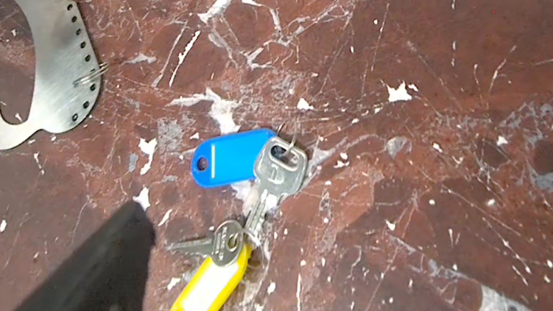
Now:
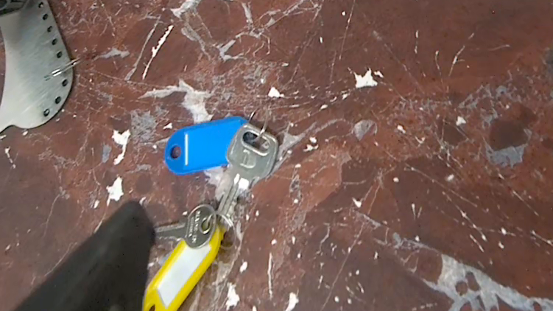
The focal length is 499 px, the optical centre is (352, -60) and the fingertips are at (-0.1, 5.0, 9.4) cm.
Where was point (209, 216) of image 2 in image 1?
[236, 233]
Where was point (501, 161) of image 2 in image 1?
[547, 186]
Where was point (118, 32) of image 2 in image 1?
[145, 37]
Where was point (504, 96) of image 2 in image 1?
[550, 116]
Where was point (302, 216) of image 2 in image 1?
[332, 237]
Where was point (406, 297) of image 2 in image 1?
out of view
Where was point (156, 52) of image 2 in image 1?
[183, 59]
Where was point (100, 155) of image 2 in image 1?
[127, 163]
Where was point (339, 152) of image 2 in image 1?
[371, 170]
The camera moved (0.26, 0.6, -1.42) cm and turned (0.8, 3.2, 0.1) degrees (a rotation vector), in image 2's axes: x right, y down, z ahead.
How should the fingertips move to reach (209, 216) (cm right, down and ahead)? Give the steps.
Match in image 1: (236, 233)
Lens distortion: small
Corrected for the turn = (236, 233) rotated by (-0.8, -3.2, -0.1) degrees = (206, 247)
Disparity in y = 247 − 216 = 31 px
Pixels from centre = 247 − (-60) = 307 px
Depth = (focal length × move down − pixels from centre × move ahead) / disparity = (499 × 0.6 − 307 × (-1.42)) / 31 = (299.4 − (-435.94)) / 31 = 735.34 / 31 = 23.7 cm
Right of the camera ≈ -6.8 cm
Down from the camera ≈ 12.3 cm
From the fingertips = (right, down, depth) − fingertips = (-6.8, 12.3, 23.7) − (-0.1, 5.0, 9.4) = (-6.7, 7.3, 14.3) cm
Between the fingers? no
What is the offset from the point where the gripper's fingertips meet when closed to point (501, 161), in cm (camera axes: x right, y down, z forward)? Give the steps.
Match in image 1: (547, 186)
Lens distortion: small
Corrected for the turn = (547, 186) rotated by (-0.8, -3.2, -0.1) degrees = (517, 189)
Disparity in y = 189 − 161 = 28 px
Pixels from centre = 189 − (-60) = 249 px
Depth = (focal length × move down − pixels from centre × move ahead) / disparity = (499 × 0.6 − 249 × (-1.42)) / 28 = (299.4 − (-353.58)) / 28 = 652.98 / 28 = 23.3 cm
Right of the camera ≈ 7.0 cm
Down from the camera ≈ 9.7 cm
From the fingertips = (right, down, depth) − fingertips = (7.0, 9.7, 23.3) − (-0.1, 5.0, 9.4) = (7.1, 4.7, 13.9) cm
Between the fingers? no
